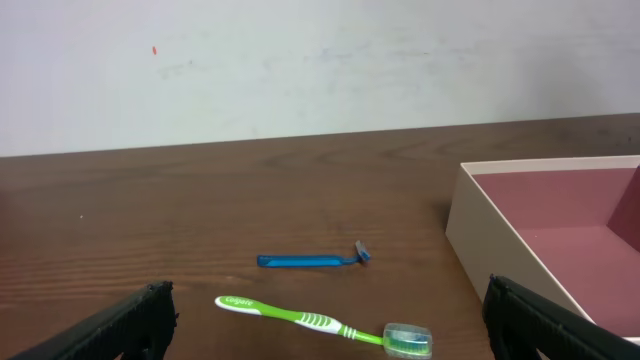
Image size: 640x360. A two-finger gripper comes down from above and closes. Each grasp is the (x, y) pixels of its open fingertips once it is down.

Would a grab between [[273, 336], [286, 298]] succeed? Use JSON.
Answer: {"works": true}

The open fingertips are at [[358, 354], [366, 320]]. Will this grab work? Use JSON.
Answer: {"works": false, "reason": "slips"}

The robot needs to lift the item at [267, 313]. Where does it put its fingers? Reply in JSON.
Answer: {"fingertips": [[282, 334], [295, 304]]}

